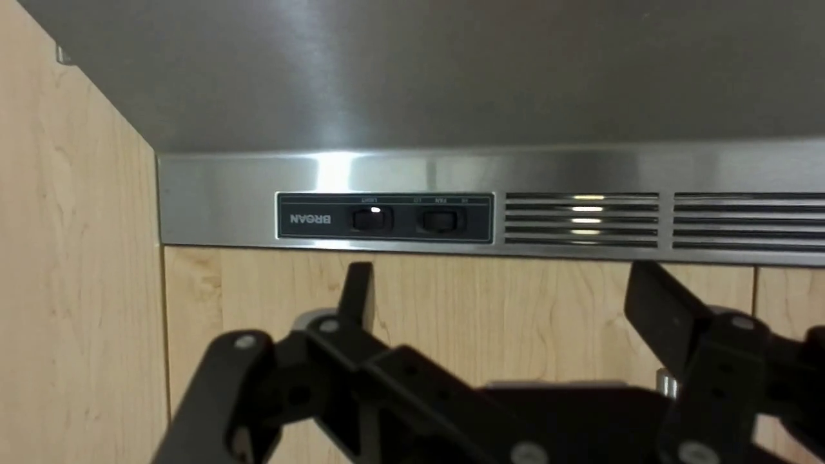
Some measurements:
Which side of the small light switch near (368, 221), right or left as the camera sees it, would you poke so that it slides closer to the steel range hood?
Left.
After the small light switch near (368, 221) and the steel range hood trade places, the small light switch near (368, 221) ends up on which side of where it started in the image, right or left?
Right.
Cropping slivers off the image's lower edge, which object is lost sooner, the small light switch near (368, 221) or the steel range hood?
The small light switch.
